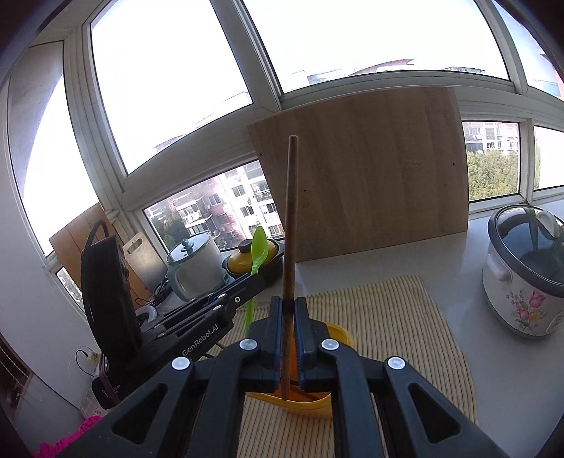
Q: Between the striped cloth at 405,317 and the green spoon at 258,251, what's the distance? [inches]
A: Roughly 12.4 in.
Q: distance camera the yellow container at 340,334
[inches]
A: Depth: 9.4 in.
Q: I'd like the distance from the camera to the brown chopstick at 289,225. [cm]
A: The brown chopstick at 289,225 sits about 10.9 cm away.
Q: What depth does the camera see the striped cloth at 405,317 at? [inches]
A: About 13.6 in from the camera.
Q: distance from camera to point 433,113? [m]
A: Roughly 0.341 m.
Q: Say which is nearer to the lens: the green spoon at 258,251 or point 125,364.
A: Point 125,364 is the nearer one.
